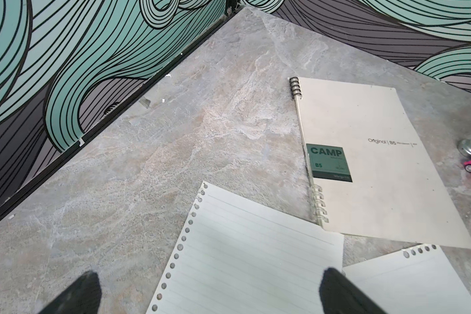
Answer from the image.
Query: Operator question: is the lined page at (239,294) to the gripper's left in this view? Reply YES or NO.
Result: NO
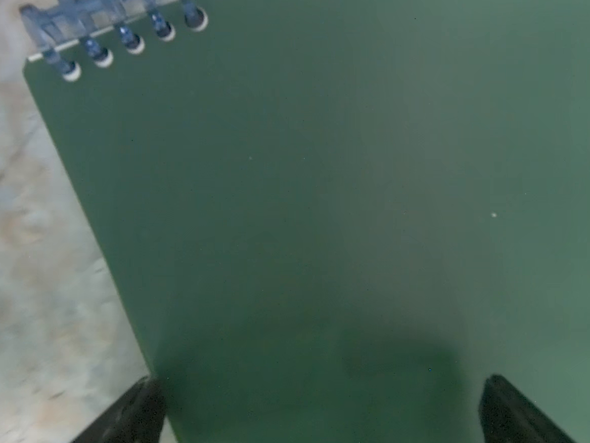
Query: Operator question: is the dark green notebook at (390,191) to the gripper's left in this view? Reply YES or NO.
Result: NO
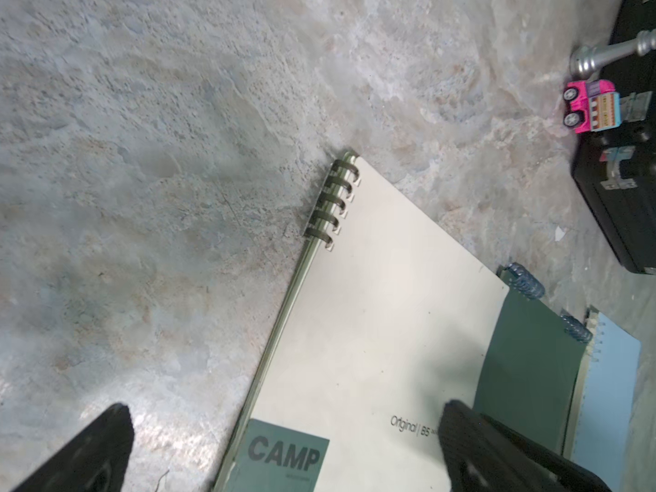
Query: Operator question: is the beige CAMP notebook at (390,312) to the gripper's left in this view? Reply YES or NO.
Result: NO
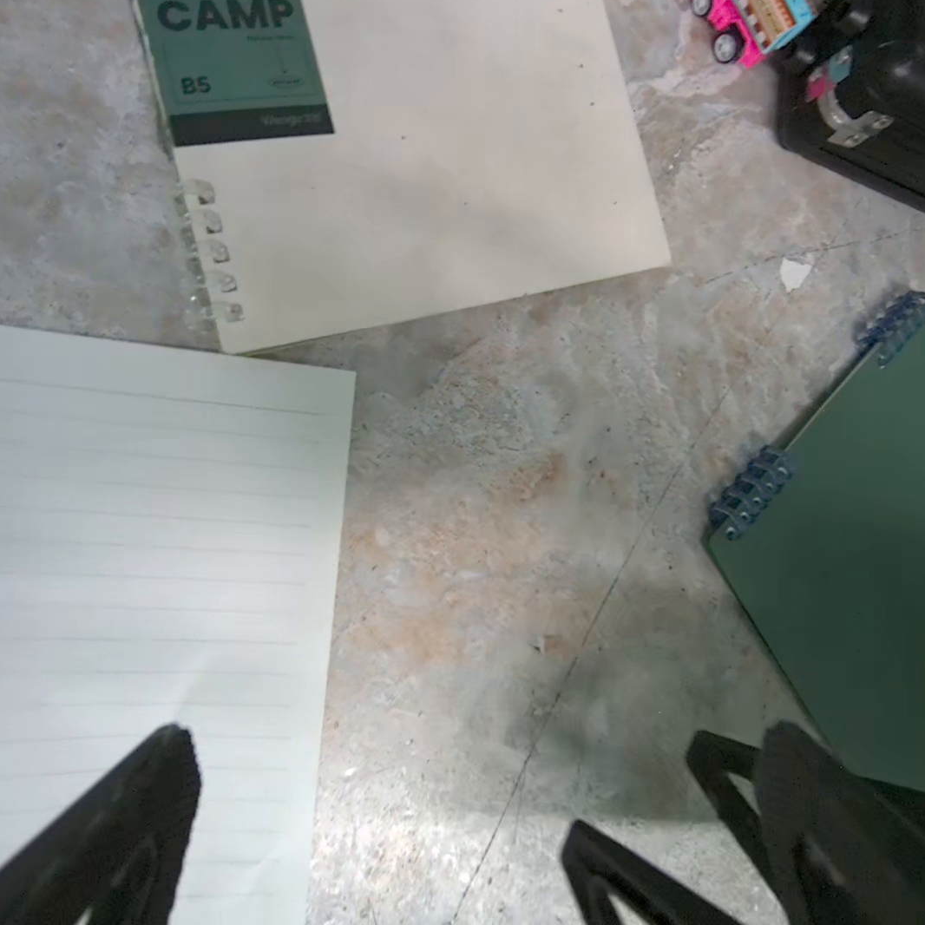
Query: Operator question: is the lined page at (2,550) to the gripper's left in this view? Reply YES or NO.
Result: YES
